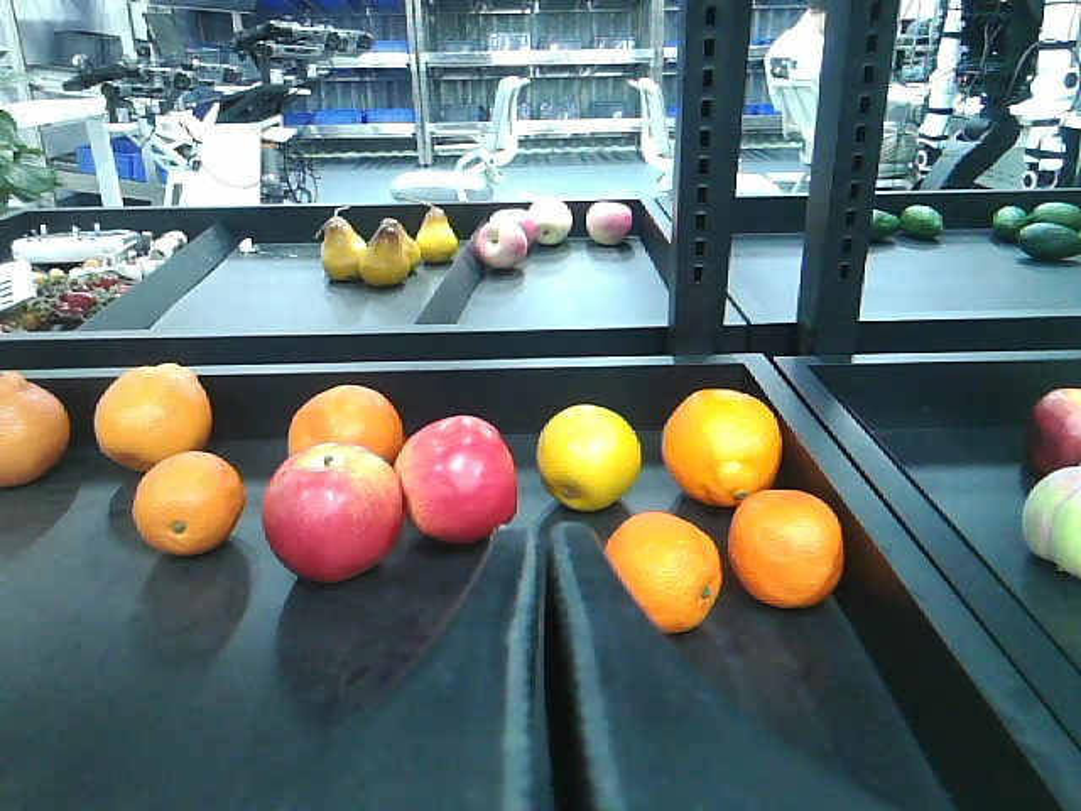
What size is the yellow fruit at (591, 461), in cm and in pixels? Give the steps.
Actual span ~ 8.3 cm
Edges: (565, 409), (612, 503)
Apparent span = sqrt((612 - 565)**2 + (503 - 409)**2) = 105 px
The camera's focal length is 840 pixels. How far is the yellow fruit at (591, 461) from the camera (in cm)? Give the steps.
Depth = focal length * actual span / apparent span = 840 * 8.3 / 105 = 66.4 cm
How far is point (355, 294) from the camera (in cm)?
126.0
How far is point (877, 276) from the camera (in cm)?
128.6
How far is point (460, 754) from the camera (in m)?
0.065
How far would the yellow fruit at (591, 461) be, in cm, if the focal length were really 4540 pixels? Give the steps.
Depth = focal length * actual span / apparent span = 4540 * 8.3 / 105 = 358.9 cm
